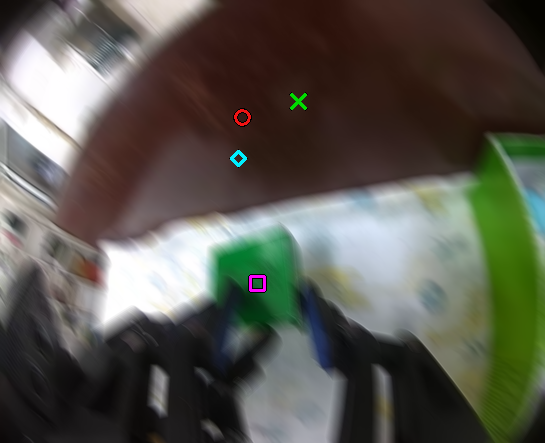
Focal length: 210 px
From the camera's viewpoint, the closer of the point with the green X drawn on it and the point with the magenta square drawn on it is the point with the green X drawn on it.
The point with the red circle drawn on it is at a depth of 3.9 in.
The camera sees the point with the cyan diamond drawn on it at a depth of 5.0 in.
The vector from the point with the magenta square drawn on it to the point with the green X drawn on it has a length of 4.0 in.
